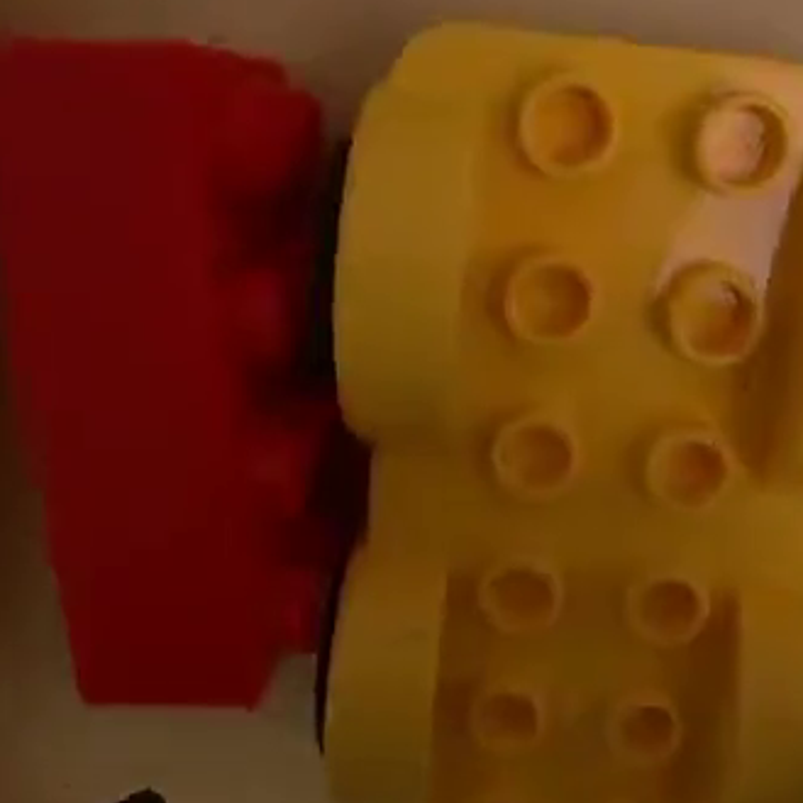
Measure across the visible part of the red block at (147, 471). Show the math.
Real size ≈ 6.4 cm
Edge pixels: (147, 42), (147, 704)
Apparent size = 704 - 42 = 662 px
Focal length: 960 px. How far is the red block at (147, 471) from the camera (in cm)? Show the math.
Distance from the camera = focal length · real size / apparent size = 960 · 6.4 / 662 = 9.3 cm
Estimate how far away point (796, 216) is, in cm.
8.8
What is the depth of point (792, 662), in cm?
10.1
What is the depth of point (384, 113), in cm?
8.6
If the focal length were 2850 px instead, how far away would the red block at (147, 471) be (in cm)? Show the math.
Distance from the camera = focal length · real size / apparent size = 2850 · 6.4 / 662 = 27.6 cm
